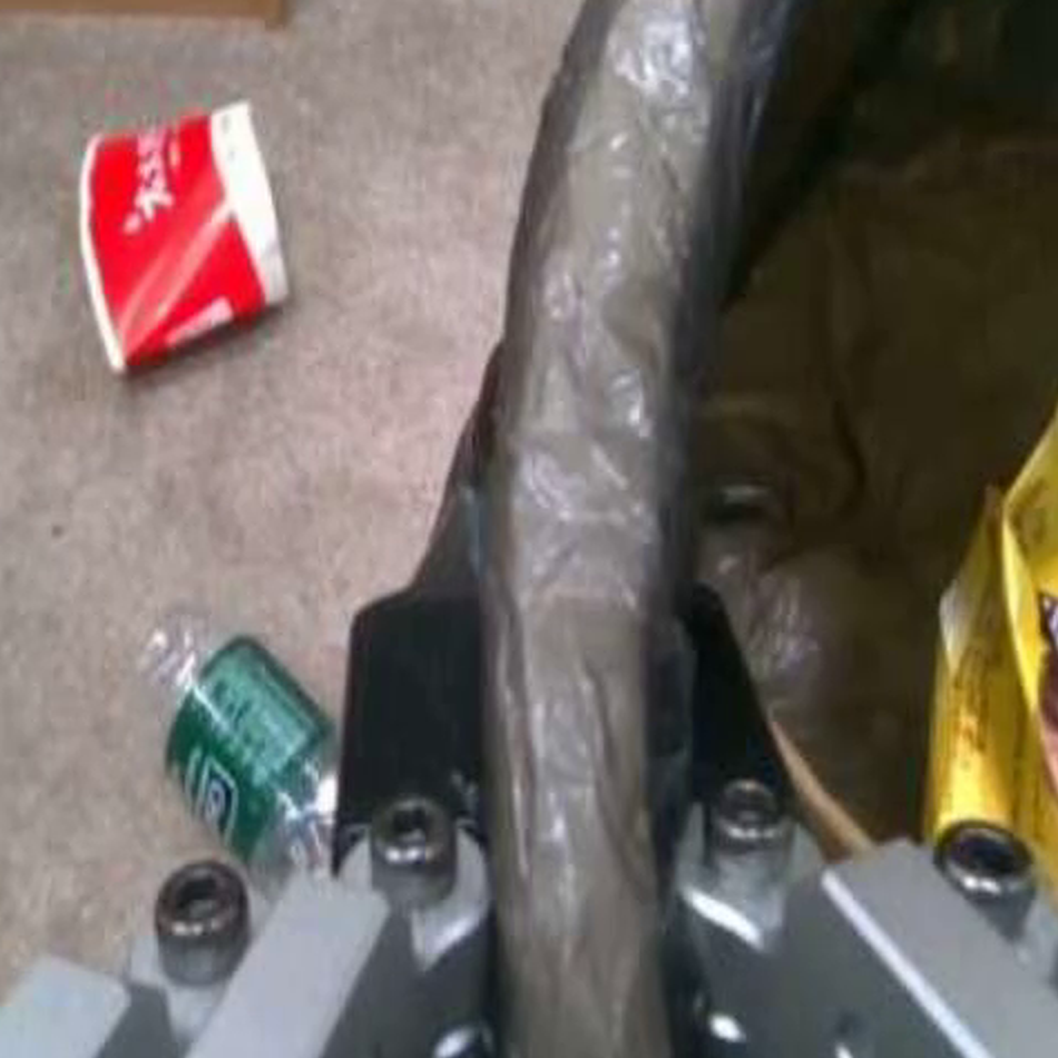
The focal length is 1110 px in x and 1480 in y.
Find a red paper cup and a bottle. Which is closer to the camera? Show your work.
Red paper cup: pixel (183, 261), depth ≈ 62.0 cm
Bottle: pixel (250, 745), depth ≈ 45.4 cm
Compare the depths: 45.4 < 62.0
Closer to the camera: bottle
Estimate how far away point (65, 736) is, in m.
0.52
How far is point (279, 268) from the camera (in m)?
0.63
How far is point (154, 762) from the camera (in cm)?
51.1
